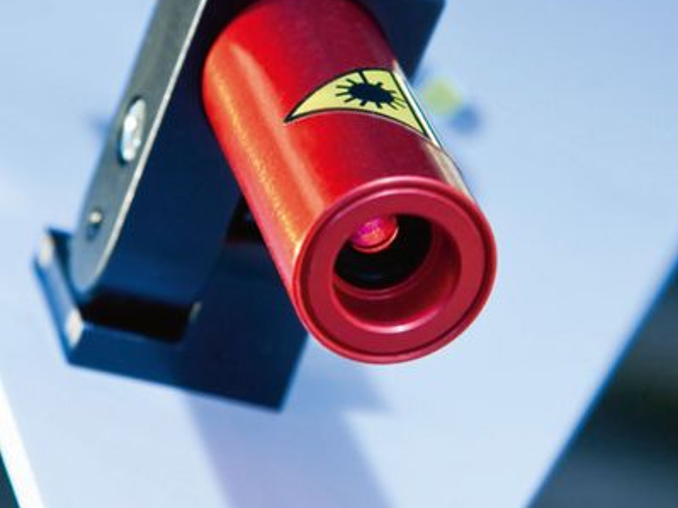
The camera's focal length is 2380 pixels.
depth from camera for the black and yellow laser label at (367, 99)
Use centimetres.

About 24.5 centimetres from the camera.

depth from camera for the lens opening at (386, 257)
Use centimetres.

About 25.0 centimetres from the camera.

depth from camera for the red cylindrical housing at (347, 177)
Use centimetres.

About 23.3 centimetres from the camera.

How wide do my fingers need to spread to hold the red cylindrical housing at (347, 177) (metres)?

Something like 0.020 metres.

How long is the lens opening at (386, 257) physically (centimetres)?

I'd guess 1.1 centimetres.

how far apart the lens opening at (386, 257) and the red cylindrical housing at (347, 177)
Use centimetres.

1.9 centimetres

